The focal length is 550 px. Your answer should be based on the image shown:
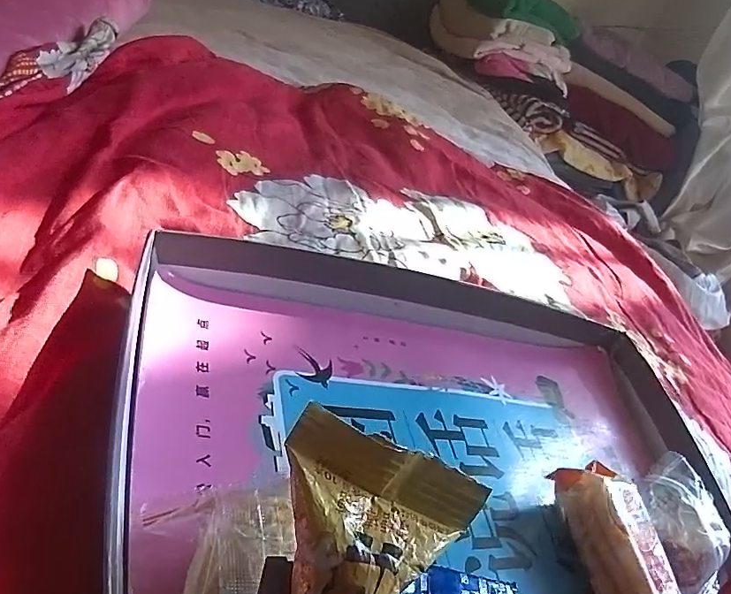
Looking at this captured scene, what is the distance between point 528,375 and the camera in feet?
1.00

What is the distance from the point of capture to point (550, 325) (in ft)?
1.08

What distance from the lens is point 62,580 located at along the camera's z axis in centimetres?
12.2

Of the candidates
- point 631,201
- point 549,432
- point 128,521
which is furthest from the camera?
point 631,201

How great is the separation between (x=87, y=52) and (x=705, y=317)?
1.48 metres

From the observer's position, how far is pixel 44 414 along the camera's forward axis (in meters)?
0.16

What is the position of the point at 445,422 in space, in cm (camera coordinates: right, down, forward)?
(3.7, 5.7, 24.5)

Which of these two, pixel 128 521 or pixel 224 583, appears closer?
pixel 224 583

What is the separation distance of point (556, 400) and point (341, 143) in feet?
1.07

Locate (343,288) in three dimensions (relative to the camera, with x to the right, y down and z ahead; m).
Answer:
(-0.011, -0.004, 0.278)

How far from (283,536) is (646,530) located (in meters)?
0.16

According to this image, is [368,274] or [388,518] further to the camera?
[368,274]

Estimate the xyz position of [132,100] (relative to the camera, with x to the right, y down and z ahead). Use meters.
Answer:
(-0.180, -0.169, 0.395)

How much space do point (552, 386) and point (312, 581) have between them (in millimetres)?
253

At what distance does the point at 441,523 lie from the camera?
0.10 m

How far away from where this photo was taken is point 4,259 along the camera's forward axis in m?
0.21

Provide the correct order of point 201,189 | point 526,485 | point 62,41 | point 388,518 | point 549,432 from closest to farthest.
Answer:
point 388,518 → point 526,485 → point 549,432 → point 201,189 → point 62,41

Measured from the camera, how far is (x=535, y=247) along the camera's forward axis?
498 mm

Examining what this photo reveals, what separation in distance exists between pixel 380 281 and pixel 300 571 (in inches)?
8.16

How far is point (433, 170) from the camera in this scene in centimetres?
55.0

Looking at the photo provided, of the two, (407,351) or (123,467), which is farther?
(407,351)

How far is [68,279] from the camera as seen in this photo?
0.682ft

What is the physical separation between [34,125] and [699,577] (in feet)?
1.57
